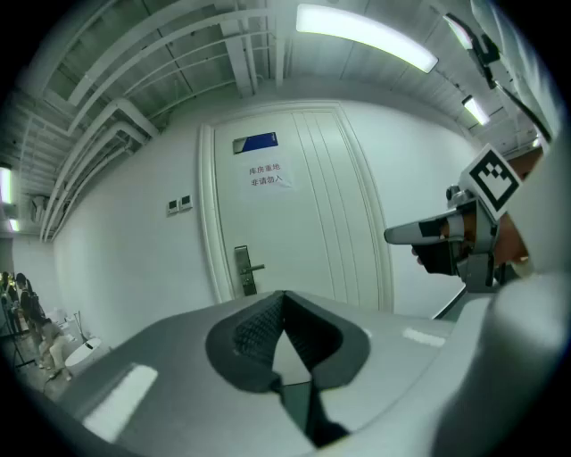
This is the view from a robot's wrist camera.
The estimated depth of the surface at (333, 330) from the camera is 6 centimetres.
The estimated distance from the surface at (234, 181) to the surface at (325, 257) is 68 centimetres.
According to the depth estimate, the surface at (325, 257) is 72 centimetres from the camera.
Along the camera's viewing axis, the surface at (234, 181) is 74 centimetres out.
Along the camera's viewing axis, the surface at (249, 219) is 73 centimetres out.
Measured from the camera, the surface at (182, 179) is 74 centimetres away.
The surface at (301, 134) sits 77 centimetres from the camera.
